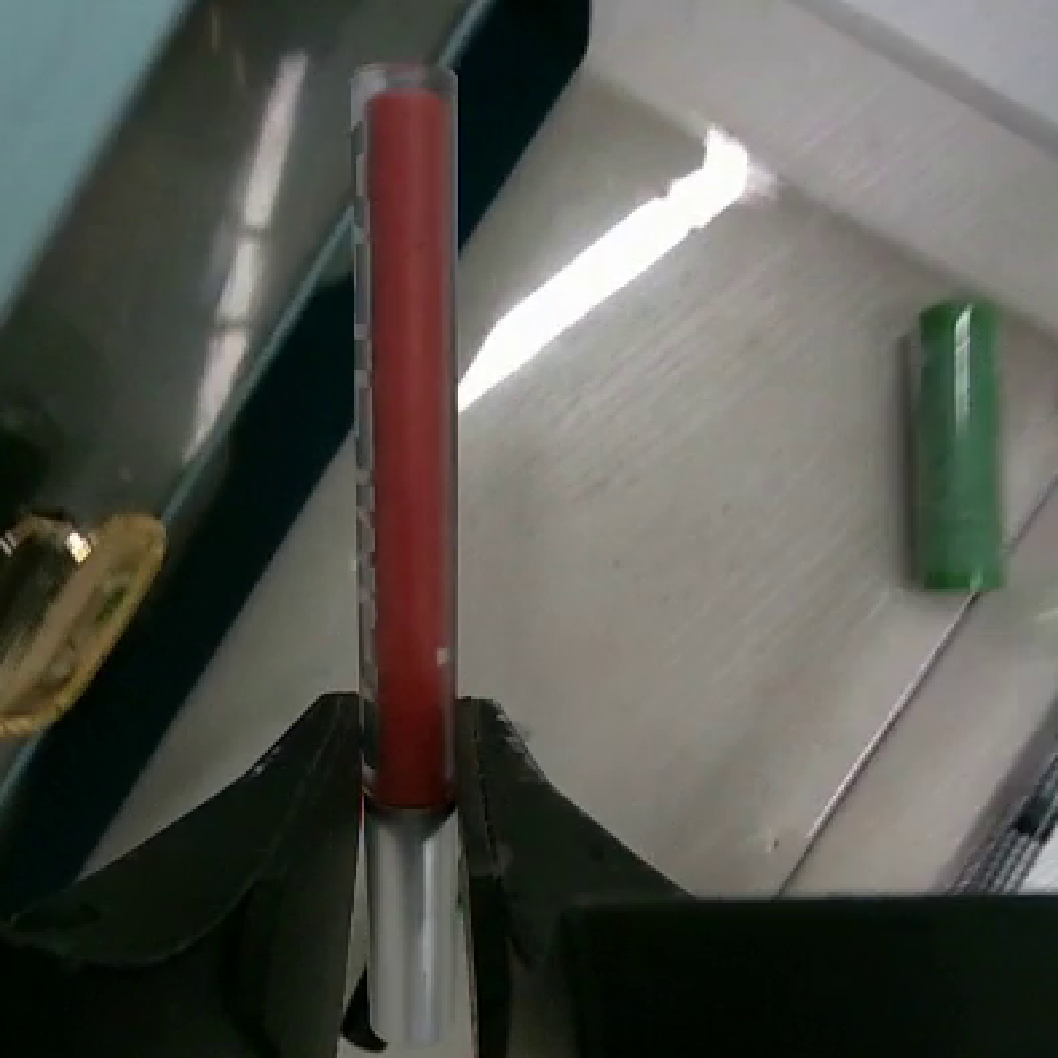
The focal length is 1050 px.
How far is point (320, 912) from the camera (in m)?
0.095
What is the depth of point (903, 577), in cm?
26.1
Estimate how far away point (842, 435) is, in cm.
26.3
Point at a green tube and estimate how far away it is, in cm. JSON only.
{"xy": [960, 445], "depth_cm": 24.5}
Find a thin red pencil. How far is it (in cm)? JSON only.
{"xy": [405, 429], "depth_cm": 12.3}
